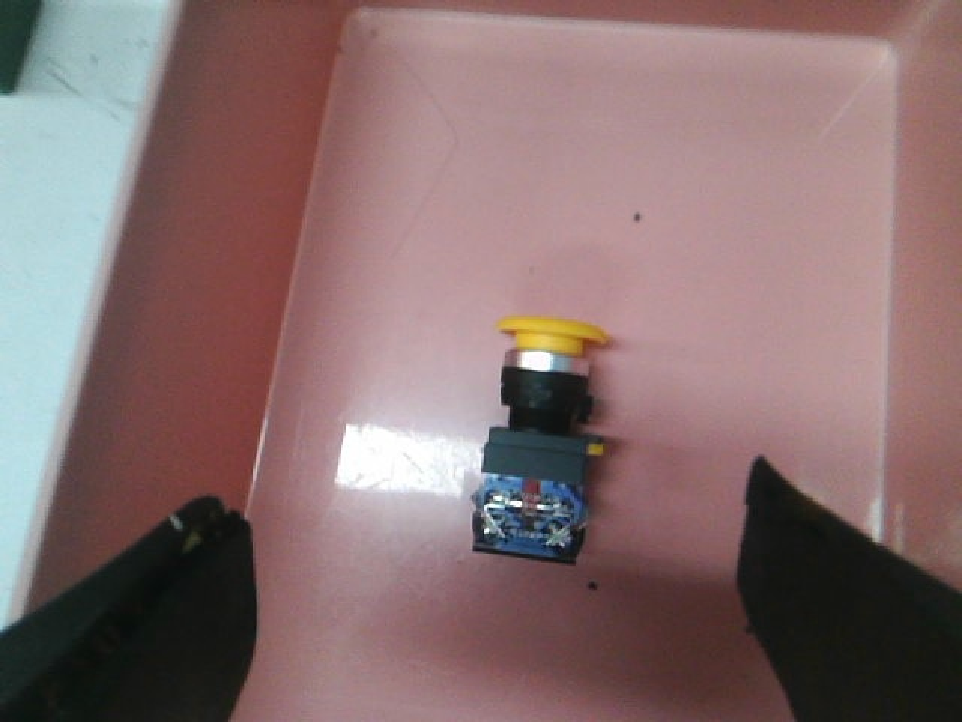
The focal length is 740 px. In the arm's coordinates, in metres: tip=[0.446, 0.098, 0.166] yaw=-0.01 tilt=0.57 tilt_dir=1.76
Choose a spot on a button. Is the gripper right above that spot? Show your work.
Button: pixel (541, 453)
Spot straight below the gripper: (540, 519)
Offset right in the image ≈ 0.001 m
Offset up in the image ≈ 0.019 m
Image right, in the arm's axes = (cos(yaw), sin(yaw)) = (cos(-0.01), sin(-0.01)) = (1.000, -0.010)
Image up, in the arm's axes = (-sin(yaw), cos(yaw)) = (0.010, 1.000)
Move = offset right * image right + offset up * image up = 0.001 * (1.000, -0.010) + 0.019 * (0.010, 1.000) = (0.001, 0.019) m
Goal = tip + move = (0.446, 0.098) + (0.001, 0.019) = (0.447, 0.117) m
Distance to move = sqrt(0.001^2 + 0.019^2) = 0.019 m
Lined up (within 0.02 m)? 0.019 < 0.02, so yes
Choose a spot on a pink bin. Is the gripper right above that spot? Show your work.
Pink bin: pixel (677, 197)
Spot straight below the gripper: (540, 519)
Offset right in the image ≈ 0.052 m
Offset up in the image ≈ 0.112 m
Image right, in the arm's axes = (cos(yaw), sin(yaw)) = (cos(-0.01), sin(-0.01)) = (1.000, -0.010)
Image up, in the arm's axes = (-sin(yaw), cos(yaw)) = (0.010, 1.000)
Move = offset right * image right + offset up * image up = 0.052 * (1.000, -0.010) + 0.112 * (0.010, 1.000) = (0.053, 0.111) m
Goal = tip + move = (0.446, 0.098) + (0.053, 0.111) = (0.499, 0.209) m
Distance to move = sqrt(0.053^2 + 0.111^2) = 0.123 m
Lined up (within 0.02 m)? 0.123 >= 0.02, so no
